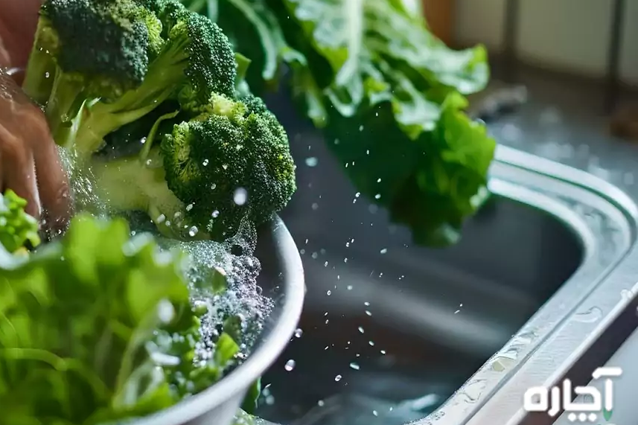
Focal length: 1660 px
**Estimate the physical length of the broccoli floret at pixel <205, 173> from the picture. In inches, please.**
~3.9 inches

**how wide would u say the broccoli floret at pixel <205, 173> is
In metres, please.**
~0.064 metres

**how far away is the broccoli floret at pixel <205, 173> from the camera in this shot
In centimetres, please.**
~84.6 centimetres

